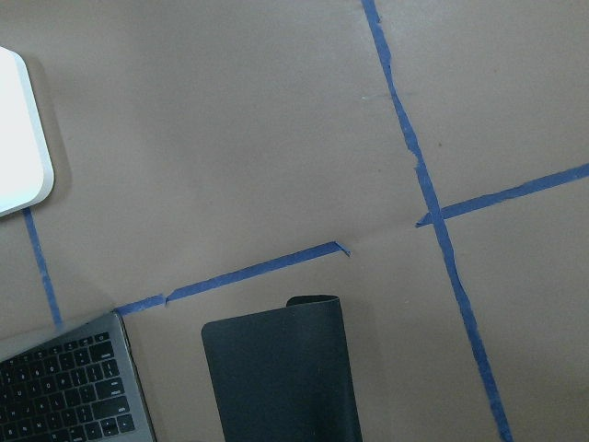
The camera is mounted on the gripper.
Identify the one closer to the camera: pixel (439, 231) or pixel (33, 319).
pixel (439, 231)
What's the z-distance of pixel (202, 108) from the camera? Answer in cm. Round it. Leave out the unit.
41
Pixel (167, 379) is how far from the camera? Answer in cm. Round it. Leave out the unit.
42
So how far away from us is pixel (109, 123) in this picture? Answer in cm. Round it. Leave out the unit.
43
